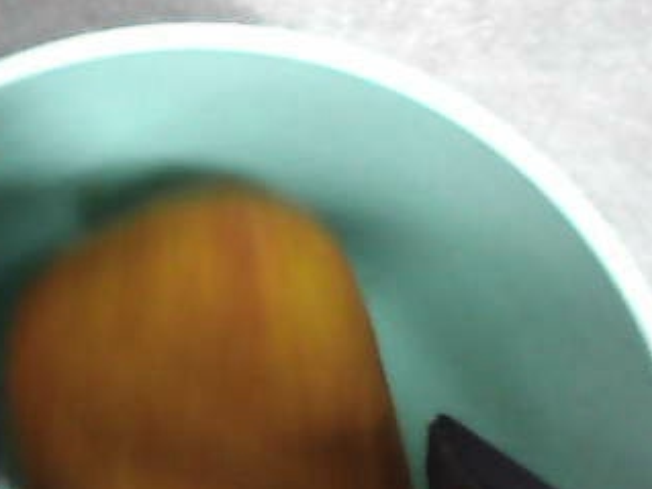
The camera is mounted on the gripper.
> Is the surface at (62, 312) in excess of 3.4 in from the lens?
Yes.
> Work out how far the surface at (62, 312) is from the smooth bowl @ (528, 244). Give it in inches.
Roughly 2.4 in.
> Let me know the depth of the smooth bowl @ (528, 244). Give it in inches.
Roughly 4.9 in.
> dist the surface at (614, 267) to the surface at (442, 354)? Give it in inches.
Roughly 1.4 in.
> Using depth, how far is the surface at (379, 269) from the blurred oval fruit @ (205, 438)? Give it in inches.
Roughly 1.9 in.
